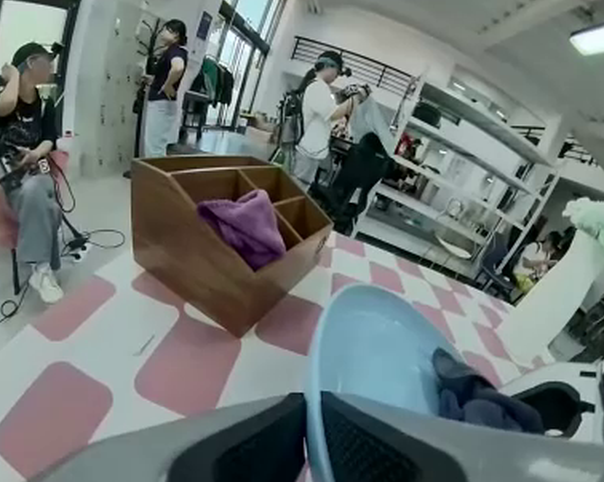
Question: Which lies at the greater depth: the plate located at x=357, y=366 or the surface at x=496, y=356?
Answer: The surface at x=496, y=356 is farther.

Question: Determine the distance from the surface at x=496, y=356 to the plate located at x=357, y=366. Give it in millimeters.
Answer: The distance is about 325 millimeters.

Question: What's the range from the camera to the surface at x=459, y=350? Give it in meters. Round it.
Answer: It's roughly 0.29 meters from the lens.

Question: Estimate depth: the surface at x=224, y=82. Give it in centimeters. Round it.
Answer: Roughly 407 centimeters from the viewpoint.

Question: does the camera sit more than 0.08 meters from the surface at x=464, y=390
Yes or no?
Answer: Yes.

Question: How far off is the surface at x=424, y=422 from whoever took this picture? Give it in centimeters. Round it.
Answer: The camera is 6 centimeters from the surface at x=424, y=422.

